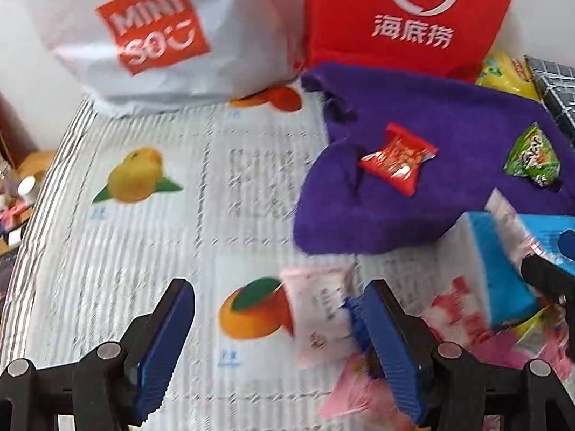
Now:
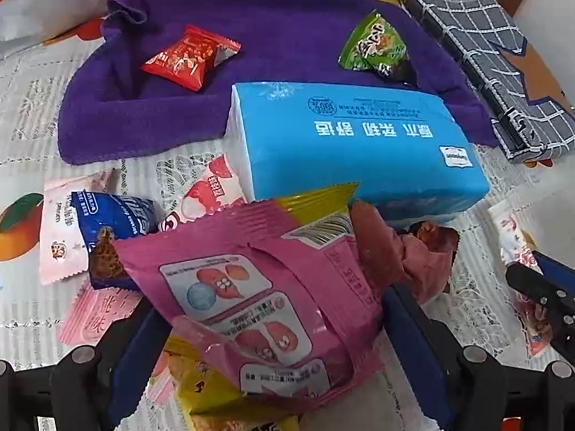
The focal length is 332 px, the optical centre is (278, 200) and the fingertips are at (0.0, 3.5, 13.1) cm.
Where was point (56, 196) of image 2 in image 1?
[303, 287]
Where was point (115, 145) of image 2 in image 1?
[353, 244]
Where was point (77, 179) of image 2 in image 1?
[320, 271]
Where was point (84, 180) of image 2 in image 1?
[332, 275]
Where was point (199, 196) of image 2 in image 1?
[444, 307]
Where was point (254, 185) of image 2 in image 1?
[491, 308]
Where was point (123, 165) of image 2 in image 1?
[355, 261]
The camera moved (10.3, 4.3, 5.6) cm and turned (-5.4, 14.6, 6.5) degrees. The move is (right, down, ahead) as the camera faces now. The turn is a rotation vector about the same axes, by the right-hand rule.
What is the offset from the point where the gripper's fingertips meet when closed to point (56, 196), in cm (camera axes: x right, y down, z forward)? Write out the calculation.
In image 1: (303, 287)
Lens distortion: too large to triangulate
Depth by eye ≈ 17.3 cm
Right of the camera ≈ -13.8 cm
Down from the camera ≈ -0.2 cm
From the fingertips = (right, down, depth) - fingertips = (-13.8, -0.2, 17.3) - (0.0, 3.5, 13.1) = (-13.8, -3.7, 4.2) cm
If I closed now, would that point be between the fingertips? no
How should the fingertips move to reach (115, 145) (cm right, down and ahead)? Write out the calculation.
In image 1: (353, 244)
Lens distortion: too large to triangulate
Depth by eye ≈ 19.9 cm
Right of the camera ≈ -10.8 cm
Down from the camera ≈ -3.7 cm
From the fingertips = (right, down, depth) - fingertips = (-10.8, -3.7, 19.9) - (0.0, 3.5, 13.1) = (-10.8, -7.2, 6.8) cm
If I closed now, would that point be between the fingertips? no
